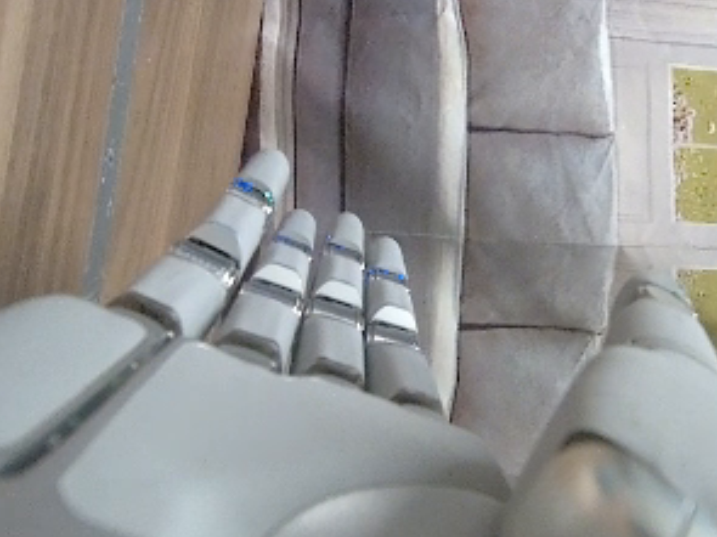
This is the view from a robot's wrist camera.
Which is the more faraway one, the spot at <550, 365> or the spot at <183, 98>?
The spot at <550, 365>
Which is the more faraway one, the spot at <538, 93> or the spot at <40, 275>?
The spot at <538, 93>
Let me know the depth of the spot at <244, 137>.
52.8cm
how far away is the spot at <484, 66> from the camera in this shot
50.6cm
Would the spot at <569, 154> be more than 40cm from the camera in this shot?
Yes
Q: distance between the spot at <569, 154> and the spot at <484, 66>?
11.4cm
